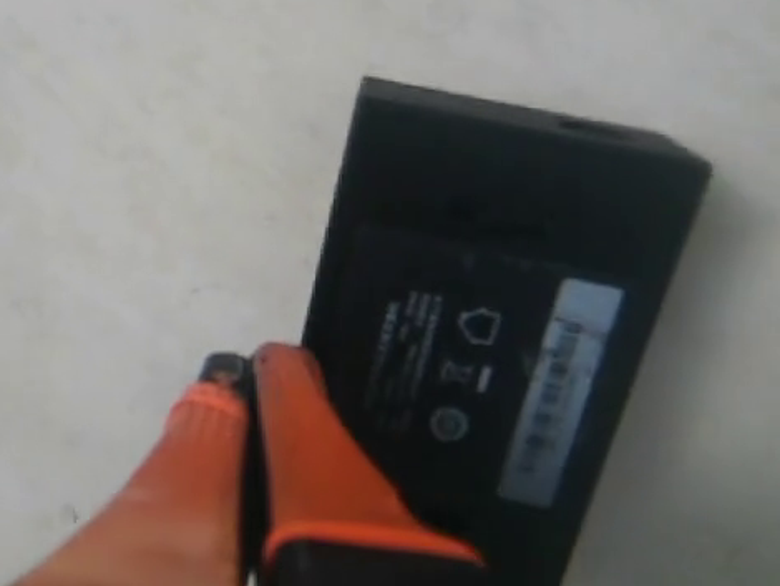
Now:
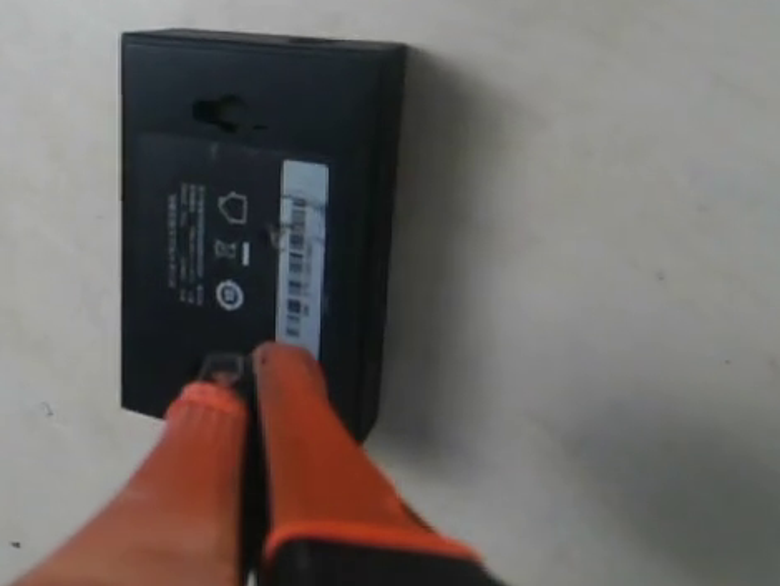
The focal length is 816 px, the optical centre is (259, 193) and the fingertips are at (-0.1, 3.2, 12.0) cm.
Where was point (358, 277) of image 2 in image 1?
[619, 410]
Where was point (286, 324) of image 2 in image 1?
[519, 459]
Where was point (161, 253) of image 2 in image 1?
[362, 369]
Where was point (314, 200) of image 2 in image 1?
[594, 326]
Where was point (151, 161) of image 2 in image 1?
[369, 259]
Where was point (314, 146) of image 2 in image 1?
[607, 267]
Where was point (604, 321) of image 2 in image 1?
out of view
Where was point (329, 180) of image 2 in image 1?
[619, 306]
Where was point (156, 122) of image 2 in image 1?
[388, 213]
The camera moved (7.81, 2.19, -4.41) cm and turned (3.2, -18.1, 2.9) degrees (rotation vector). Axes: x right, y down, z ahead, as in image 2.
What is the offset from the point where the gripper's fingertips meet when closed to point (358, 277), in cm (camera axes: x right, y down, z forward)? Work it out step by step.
Same point in image 1: (619, 410)
Lens distortion: small
Without the rotation = (619, 410) rotated by (-3.2, 18.1, -2.9) degrees = (1019, 487)
Disparity in x = 1019 − 358 = 661 px
Pixels from centre = 1019 − 259 = 760 px
Depth = (focal length × move right − pixels from centre × move ahead) ÷ disparity = (816 × 7.81 − 760 × (-4.41)) ÷ 661 = (6372.96 − (-3351.6)) ÷ 661 = 9724.56 ÷ 661 = 14.7 cm
Right of the camera = (x − centre x) × depth ÷ focal length = (358 − 259) × 14.7 ÷ 816 = 1.8 cm
Down from the camera = (y − centre y) × depth ÷ focal length = (277 − 193) × 14.7 ÷ 816 = 1.5 cm
From the fingertips = (right, down, depth) − fingertips = (1.8, 1.5, 14.7) − (-0.1, 3.2, 12.0) = (1.9, -1.7, 2.7) cm
Between the fingers? no
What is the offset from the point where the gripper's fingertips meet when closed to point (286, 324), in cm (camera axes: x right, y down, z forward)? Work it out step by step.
Same point in image 1: (519, 459)
Lens distortion: small
Without the rotation = (519, 459) rotated by (-3.2, 18.1, -2.9) degrees = (876, 540)
Disparity in x = 876 − 286 = 590 px
Pixels from centre = 876 − 259 = 617 px
Depth = (focal length × move right − pixels from centre × move ahead) ÷ disparity = (816 × 7.81 − 617 × (-4.41)) ÷ 590 = (6372.96 − (-2720.97)) ÷ 590 = 9093.93 ÷ 590 = 15.4 cm
Right of the camera = (x − centre x) × depth ÷ focal length = (286 − 259) × 15.4 ÷ 816 = 0.5 cm
Down from the camera = (y − centre y) × depth ÷ focal length = (324 − 193) × 15.4 ÷ 816 = 2.5 cm
From the fingertips = (right, down, depth) − fingertips = (0.5, 2.5, 15.4) − (-0.1, 3.2, 12.0) = (0.6, -0.7, 3.4) cm
Between the fingers? no
